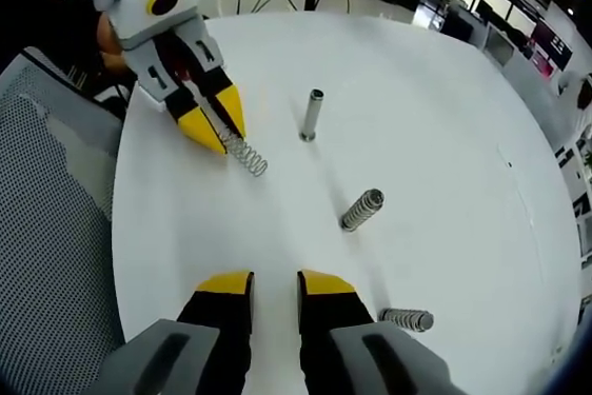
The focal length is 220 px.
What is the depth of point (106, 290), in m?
0.159
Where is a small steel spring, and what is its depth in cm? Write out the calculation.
Position in the image: (239, 147)
Edges: (224, 134), (263, 171)
Apparent size = sqrt((263 - 224)**2 + (171 - 134)**2) = 54 px
Physical size ~ 4.8 cm
Depth = focal length * physical size / apparent size = 220 * 4.8 / 54 = 19.6 cm
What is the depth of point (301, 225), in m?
0.178
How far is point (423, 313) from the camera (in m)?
0.096
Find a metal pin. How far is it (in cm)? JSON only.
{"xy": [307, 134], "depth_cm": 21.8}
